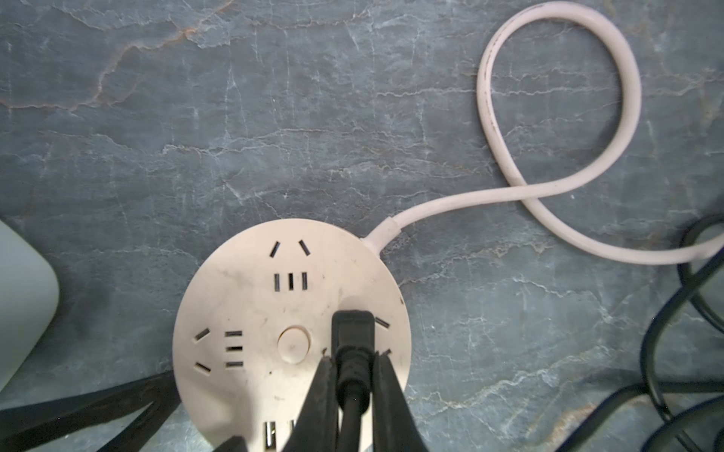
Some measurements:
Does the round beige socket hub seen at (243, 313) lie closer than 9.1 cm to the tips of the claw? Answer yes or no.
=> yes
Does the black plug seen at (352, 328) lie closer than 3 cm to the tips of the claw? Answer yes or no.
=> yes
